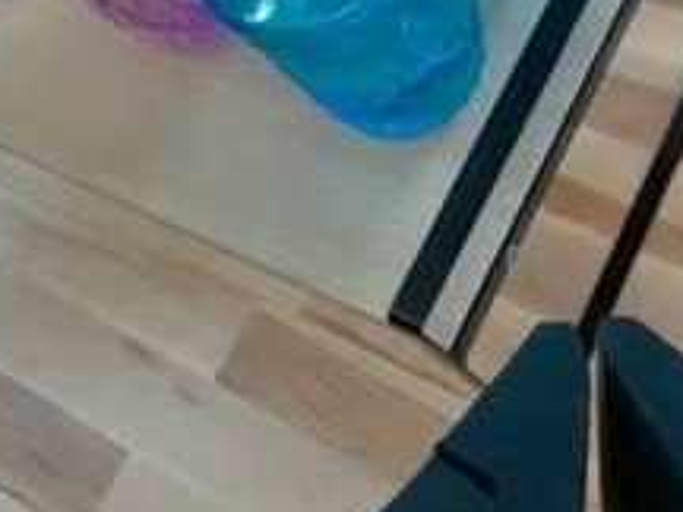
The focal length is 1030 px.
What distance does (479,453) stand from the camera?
0.243 ft

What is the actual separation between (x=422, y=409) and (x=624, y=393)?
14.33 inches

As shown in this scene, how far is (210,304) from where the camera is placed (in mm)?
499

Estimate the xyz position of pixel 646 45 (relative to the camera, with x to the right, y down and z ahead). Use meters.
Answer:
(0.143, -0.098, 0.460)

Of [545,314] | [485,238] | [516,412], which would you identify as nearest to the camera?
[516,412]

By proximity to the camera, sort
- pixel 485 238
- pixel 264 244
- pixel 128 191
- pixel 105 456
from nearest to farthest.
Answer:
1. pixel 485 238
2. pixel 264 244
3. pixel 128 191
4. pixel 105 456

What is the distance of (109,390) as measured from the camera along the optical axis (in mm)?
503

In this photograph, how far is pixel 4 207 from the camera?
562 millimetres

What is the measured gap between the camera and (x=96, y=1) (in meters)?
0.33

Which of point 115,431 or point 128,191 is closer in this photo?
point 128,191

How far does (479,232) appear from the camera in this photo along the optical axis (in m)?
0.27

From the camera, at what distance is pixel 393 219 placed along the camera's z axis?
313mm

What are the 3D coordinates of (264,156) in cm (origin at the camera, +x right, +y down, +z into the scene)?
(-2.4, -3.2, 33.8)

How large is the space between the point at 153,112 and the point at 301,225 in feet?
0.24

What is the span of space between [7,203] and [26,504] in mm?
157

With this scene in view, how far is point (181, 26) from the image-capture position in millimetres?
338

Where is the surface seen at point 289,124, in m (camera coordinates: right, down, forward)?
(-0.016, -0.043, 0.338)

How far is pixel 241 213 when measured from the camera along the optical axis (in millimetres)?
334

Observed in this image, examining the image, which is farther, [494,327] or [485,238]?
[494,327]

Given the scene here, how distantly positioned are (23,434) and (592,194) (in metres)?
0.29

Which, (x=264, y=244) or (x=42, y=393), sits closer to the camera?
(x=264, y=244)

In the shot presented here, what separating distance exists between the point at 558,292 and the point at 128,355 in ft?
0.68
